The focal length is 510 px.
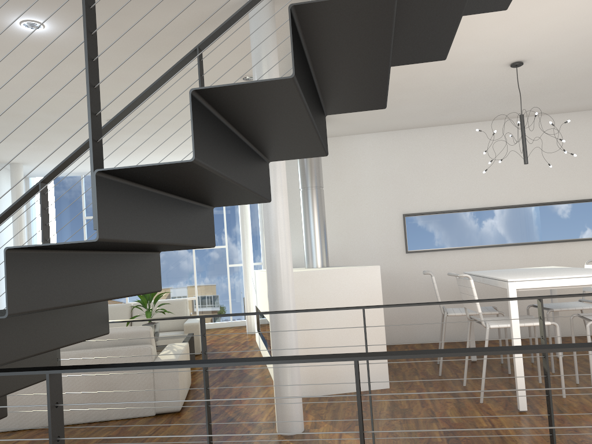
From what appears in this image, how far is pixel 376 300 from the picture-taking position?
11.6 ft

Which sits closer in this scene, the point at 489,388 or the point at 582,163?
the point at 489,388

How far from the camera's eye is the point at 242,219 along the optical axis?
22.5 ft

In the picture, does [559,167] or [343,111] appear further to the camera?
[559,167]

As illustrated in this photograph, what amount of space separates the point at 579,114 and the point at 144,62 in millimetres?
4154

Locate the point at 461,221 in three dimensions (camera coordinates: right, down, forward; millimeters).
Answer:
(1707, -142, 5300)

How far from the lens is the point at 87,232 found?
7570 millimetres

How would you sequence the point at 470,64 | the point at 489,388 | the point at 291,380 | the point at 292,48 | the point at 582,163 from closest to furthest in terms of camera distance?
the point at 292,48
the point at 291,380
the point at 489,388
the point at 470,64
the point at 582,163

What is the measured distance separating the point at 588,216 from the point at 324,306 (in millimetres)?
3248

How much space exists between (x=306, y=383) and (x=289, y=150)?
2017mm

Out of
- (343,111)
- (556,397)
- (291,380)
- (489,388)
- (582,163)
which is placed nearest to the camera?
(343,111)

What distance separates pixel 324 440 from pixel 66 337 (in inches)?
54.7

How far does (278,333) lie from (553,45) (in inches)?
101

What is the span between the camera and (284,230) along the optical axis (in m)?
2.78

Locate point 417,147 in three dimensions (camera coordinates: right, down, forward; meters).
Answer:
(1.25, -0.91, 5.31)

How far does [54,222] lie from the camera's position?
751cm

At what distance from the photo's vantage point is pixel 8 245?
6.73 metres

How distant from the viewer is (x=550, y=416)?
78.1 inches

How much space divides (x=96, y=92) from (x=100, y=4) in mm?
1914

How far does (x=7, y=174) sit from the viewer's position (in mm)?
6841

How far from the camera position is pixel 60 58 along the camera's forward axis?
3495 millimetres

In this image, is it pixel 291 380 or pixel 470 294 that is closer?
pixel 291 380

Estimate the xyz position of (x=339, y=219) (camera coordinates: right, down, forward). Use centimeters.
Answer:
(46, -17, 539)
